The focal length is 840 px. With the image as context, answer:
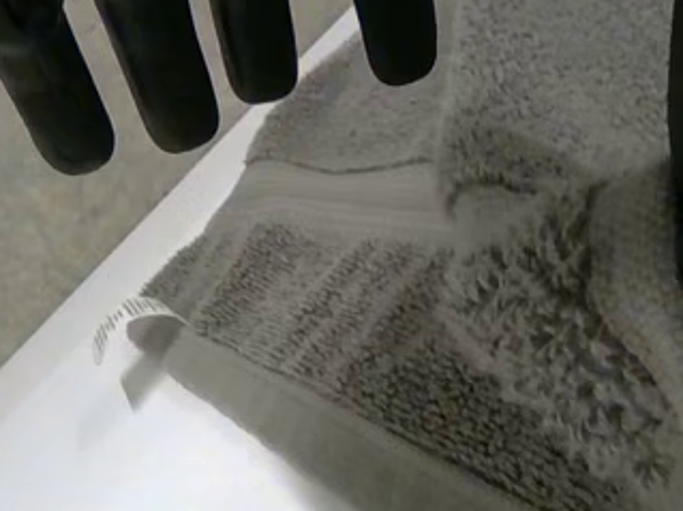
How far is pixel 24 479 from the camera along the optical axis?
0.388 m

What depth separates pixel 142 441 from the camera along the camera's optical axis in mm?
314

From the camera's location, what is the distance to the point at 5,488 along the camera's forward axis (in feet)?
1.319

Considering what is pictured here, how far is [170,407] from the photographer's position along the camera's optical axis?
0.315 metres

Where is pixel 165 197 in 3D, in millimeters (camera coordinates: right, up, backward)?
(-134, 44, -656)

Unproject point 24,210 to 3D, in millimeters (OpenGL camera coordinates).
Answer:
(-232, 33, -631)

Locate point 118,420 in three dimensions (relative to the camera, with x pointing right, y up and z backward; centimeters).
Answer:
(-9.2, -6.9, -35.1)

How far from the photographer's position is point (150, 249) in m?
0.567

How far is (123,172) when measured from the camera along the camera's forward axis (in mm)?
650

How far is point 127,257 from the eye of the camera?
604mm

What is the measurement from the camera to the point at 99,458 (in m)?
0.334

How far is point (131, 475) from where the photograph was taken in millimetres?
297
